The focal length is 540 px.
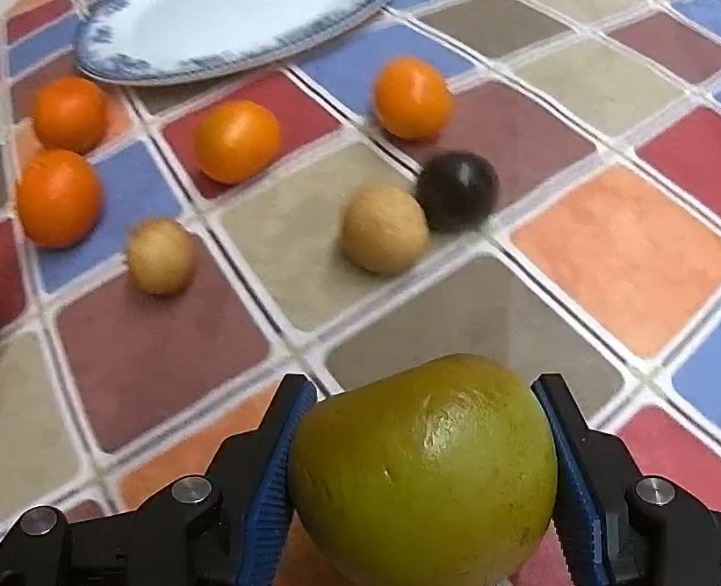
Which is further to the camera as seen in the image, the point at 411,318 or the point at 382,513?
the point at 411,318

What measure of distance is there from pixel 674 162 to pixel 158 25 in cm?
30.9

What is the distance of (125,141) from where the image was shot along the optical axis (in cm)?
23.9

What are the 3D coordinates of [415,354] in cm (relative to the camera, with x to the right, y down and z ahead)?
(1.7, 1.9, 16.3)

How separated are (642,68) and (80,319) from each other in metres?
0.284

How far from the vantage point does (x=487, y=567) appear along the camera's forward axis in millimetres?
78

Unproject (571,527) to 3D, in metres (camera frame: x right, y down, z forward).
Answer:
(0.033, 0.040, 0.079)

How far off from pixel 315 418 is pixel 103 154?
20.4 cm

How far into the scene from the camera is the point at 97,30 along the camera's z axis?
0.975 feet

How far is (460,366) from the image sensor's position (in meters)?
0.091

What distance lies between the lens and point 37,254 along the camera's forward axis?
205 mm

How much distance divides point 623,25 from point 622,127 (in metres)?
0.103

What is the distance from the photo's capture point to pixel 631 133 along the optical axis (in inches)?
8.18

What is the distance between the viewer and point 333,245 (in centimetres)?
19.0

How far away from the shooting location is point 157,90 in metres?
0.260

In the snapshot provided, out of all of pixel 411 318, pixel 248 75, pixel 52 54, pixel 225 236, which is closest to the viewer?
pixel 411 318

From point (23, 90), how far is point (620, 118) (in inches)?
14.04

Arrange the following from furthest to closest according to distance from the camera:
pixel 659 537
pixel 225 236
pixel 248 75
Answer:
1. pixel 248 75
2. pixel 225 236
3. pixel 659 537

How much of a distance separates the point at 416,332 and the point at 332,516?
0.301ft

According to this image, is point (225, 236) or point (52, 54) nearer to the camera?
point (225, 236)

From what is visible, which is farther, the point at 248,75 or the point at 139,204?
the point at 248,75

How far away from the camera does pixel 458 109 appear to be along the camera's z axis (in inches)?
8.86

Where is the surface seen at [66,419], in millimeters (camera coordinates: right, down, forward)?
(-100, 44, 162)
